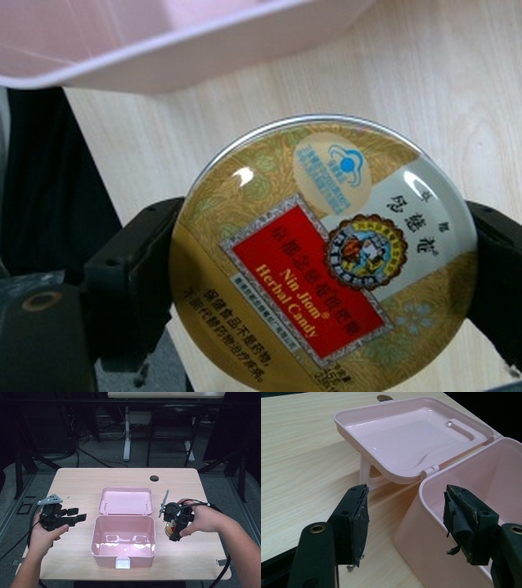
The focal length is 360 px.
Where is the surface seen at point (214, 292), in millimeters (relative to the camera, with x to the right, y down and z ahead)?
(-9, 20, 73)

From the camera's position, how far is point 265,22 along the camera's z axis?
0.364ft

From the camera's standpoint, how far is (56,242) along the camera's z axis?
0.33 metres

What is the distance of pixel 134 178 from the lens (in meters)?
0.24

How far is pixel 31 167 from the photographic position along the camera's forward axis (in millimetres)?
308

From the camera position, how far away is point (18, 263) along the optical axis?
334 mm

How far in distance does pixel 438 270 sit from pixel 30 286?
0.35 m

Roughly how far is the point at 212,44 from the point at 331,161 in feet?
0.27

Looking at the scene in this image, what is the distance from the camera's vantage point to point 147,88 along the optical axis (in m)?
0.20

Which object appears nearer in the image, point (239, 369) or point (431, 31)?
point (239, 369)

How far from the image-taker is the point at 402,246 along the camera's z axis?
0.07m

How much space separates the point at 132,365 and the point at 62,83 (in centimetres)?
9.0

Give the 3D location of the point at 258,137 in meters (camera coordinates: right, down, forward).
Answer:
(0.000, -0.011, 0.066)

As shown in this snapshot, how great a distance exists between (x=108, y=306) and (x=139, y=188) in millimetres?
189

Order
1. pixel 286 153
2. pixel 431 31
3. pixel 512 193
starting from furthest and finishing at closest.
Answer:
1. pixel 512 193
2. pixel 431 31
3. pixel 286 153

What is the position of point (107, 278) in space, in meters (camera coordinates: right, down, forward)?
(-0.027, 0.014, 0.063)

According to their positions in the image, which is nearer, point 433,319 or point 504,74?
point 433,319

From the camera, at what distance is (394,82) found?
22.6 centimetres

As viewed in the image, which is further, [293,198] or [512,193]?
[512,193]

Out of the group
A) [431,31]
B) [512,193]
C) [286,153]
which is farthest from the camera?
[512,193]

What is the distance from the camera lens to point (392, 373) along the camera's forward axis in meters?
0.07

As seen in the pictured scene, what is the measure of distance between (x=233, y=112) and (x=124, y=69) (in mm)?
112
